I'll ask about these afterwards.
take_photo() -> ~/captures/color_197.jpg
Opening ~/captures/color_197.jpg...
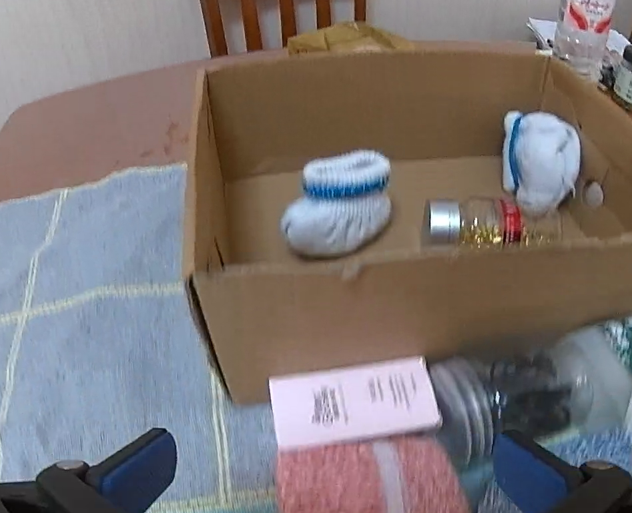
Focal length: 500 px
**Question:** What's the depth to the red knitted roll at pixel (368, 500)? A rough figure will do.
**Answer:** The distance between the lens and the red knitted roll at pixel (368, 500) is 20 centimetres.

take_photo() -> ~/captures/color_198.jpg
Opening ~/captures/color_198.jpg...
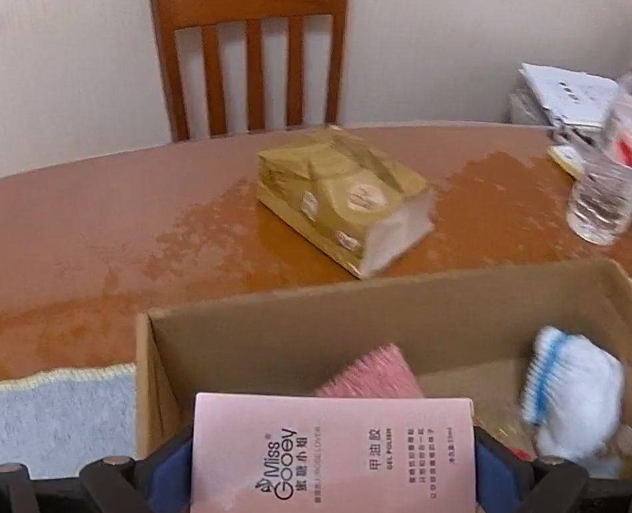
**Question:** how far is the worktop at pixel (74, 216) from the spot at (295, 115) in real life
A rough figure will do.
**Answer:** The distance of the spot at (295, 115) from the worktop at pixel (74, 216) is about 69 centimetres.

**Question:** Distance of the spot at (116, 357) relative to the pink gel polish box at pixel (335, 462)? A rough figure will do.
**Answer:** Straight-line distance, the pink gel polish box at pixel (335, 462) to the spot at (116, 357): 27 centimetres.

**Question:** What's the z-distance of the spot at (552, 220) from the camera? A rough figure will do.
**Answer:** The spot at (552, 220) lies at roughly 49 centimetres from the camera.

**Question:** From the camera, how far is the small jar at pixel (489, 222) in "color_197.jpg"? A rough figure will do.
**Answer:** The camera is separated from the small jar at pixel (489, 222) in "color_197.jpg" by 31 centimetres.

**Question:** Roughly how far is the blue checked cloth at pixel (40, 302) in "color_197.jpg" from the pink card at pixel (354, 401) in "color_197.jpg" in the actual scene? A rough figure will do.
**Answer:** The blue checked cloth at pixel (40, 302) in "color_197.jpg" and the pink card at pixel (354, 401) in "color_197.jpg" are 25 centimetres apart.

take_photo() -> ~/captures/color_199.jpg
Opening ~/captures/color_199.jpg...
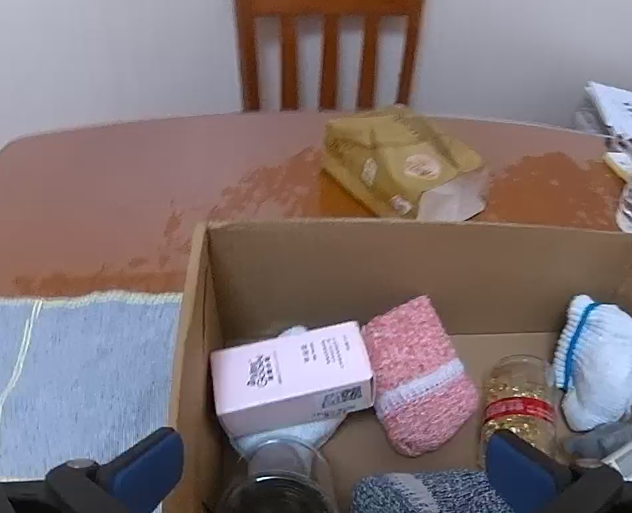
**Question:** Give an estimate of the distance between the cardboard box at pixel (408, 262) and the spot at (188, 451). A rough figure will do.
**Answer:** In the real scene, the cardboard box at pixel (408, 262) and the spot at (188, 451) are separated by 17 centimetres, point to point.

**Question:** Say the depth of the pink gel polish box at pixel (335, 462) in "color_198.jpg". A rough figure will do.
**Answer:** The pink gel polish box at pixel (335, 462) in "color_198.jpg" is at a depth of 12 centimetres.

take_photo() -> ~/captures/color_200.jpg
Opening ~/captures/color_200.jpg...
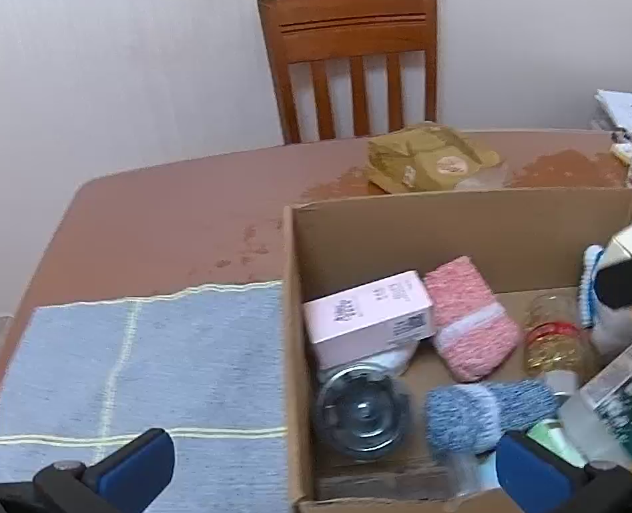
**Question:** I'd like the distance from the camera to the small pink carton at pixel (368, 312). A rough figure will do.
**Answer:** The small pink carton at pixel (368, 312) is at a depth of 32 centimetres.

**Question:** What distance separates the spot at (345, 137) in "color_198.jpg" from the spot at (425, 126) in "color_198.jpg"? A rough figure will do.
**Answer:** The actual distance between the spot at (345, 137) in "color_198.jpg" and the spot at (425, 126) in "color_198.jpg" is close to 21 centimetres.

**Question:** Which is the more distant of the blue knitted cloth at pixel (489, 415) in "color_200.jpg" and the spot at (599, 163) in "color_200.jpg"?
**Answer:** Of the blue knitted cloth at pixel (489, 415) in "color_200.jpg" and the spot at (599, 163) in "color_200.jpg", the camera is farther from the spot at (599, 163) in "color_200.jpg".

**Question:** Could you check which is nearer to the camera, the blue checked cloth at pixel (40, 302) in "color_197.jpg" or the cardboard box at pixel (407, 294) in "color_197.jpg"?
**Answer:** Depth-wise, of the blue checked cloth at pixel (40, 302) in "color_197.jpg" and the cardboard box at pixel (407, 294) in "color_197.jpg", the nearer is the cardboard box.

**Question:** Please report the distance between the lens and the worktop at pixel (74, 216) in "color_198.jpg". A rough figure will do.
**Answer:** Measured from the camera, the worktop at pixel (74, 216) in "color_198.jpg" is 44 centimetres away.

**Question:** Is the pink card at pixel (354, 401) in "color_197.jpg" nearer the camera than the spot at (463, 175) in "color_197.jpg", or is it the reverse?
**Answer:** Between the pink card at pixel (354, 401) in "color_197.jpg" and the spot at (463, 175) in "color_197.jpg", the one that comes first in depth is the pink card at pixel (354, 401) in "color_197.jpg".

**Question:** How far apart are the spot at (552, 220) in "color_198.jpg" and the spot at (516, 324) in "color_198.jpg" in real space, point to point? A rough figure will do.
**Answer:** The real-world distance between the spot at (552, 220) in "color_198.jpg" and the spot at (516, 324) in "color_198.jpg" is approximately 22 centimetres.

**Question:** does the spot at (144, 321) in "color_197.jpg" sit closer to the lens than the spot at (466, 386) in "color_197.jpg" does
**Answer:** No

